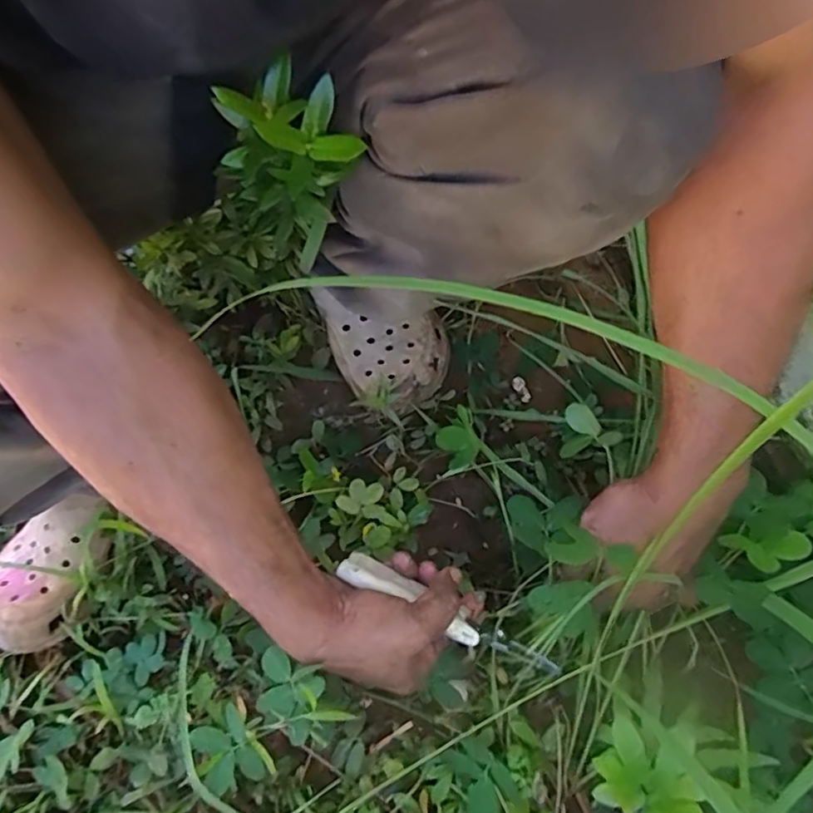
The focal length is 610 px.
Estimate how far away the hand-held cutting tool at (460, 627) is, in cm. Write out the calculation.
Edges: (343, 560), (554, 674)
True size across the view ≈ 16.1 cm
Size in the image = √((554 − 343)² + (674 − 560)²) = 240 px
Distance = focal length × true size ÷ size in the image = 610 × 16.1 ÷ 240 = 40.9 cm
